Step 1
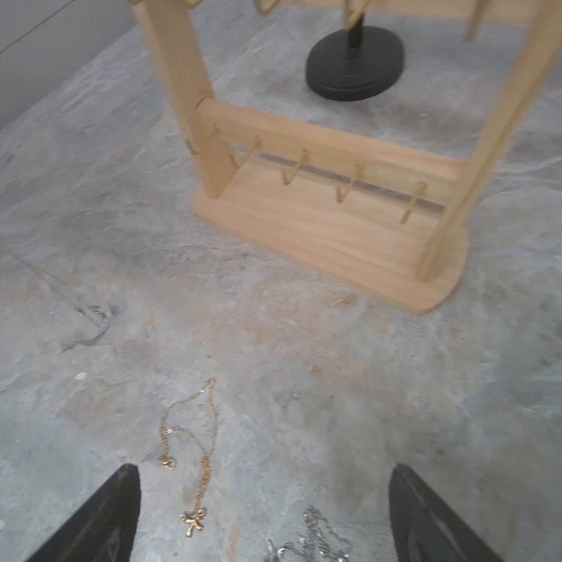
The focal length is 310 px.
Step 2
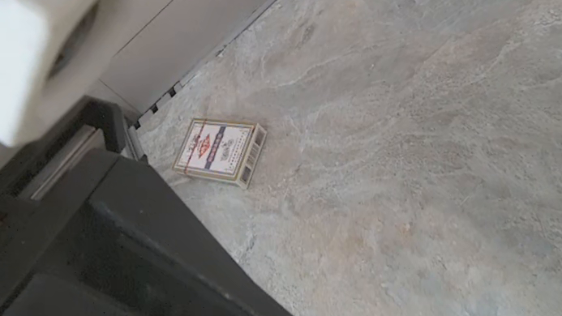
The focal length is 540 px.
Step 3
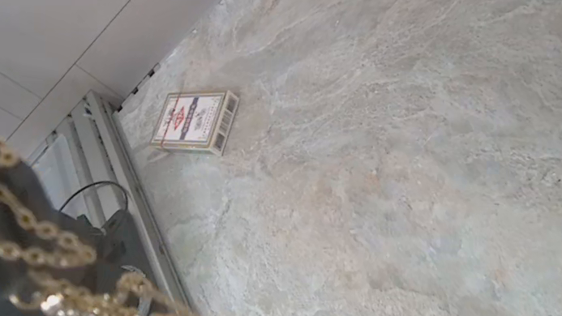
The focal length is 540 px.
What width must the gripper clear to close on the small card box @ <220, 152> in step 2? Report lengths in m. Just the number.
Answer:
0.061
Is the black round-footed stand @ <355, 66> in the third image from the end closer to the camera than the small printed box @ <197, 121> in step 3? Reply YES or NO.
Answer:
YES.
